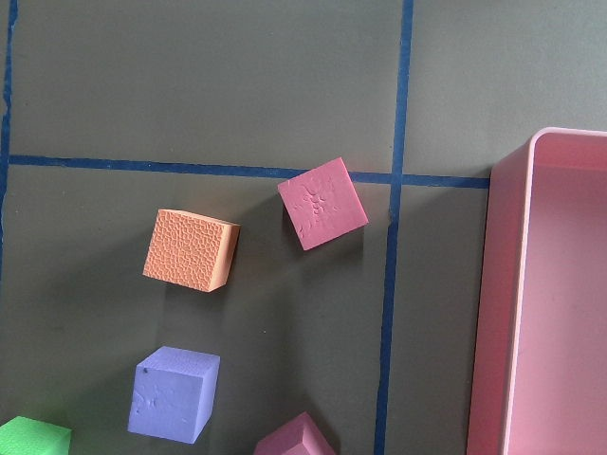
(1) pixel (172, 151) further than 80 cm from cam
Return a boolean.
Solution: False
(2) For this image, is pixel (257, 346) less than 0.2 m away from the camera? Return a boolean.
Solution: False
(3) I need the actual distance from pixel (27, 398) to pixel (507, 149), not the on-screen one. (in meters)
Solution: 0.541 m.
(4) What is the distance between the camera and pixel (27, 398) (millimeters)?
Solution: 449 mm.
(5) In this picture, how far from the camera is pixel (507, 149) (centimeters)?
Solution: 41.6 cm.
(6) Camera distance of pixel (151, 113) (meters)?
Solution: 0.439 m.
